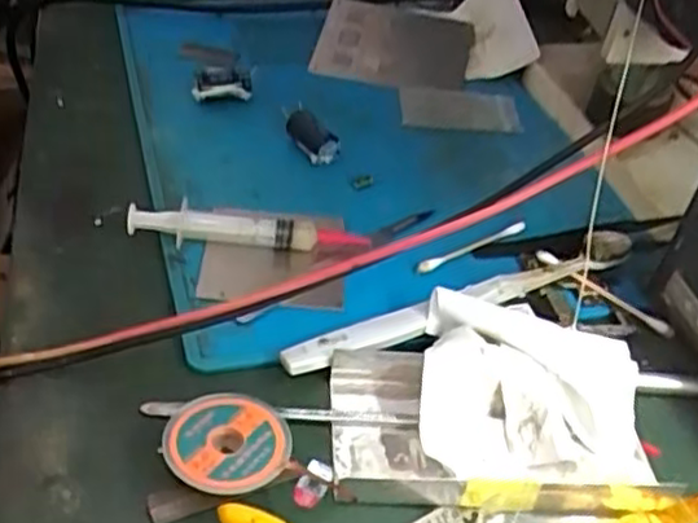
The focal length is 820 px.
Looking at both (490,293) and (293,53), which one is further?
(293,53)

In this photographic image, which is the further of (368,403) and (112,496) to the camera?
(368,403)

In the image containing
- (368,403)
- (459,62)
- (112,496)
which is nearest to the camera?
(112,496)

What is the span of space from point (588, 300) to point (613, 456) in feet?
0.283

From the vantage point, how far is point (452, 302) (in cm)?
35.4

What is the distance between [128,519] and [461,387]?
0.135 metres

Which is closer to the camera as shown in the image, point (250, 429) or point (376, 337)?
point (250, 429)

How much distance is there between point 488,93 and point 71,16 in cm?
27.6

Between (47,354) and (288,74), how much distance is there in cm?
26.8

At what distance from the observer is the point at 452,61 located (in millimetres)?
525

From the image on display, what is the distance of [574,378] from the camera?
13.16 inches

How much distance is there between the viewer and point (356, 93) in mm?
507

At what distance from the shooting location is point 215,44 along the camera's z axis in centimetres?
53.4

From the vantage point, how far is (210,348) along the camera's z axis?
343 millimetres

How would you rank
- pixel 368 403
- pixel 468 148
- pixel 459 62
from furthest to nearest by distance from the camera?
pixel 459 62 → pixel 468 148 → pixel 368 403

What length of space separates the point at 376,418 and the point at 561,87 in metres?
0.294

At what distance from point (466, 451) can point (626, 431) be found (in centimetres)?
6.4

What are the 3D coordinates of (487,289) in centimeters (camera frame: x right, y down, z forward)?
(6.1, 1.2, 36.8)

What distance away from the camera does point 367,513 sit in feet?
0.969

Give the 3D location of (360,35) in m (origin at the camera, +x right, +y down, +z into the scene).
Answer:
(0.007, -0.147, 0.536)

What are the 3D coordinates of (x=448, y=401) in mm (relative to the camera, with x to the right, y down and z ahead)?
(39, 55, 326)

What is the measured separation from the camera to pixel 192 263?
38.8 cm

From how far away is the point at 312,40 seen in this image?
0.549 m
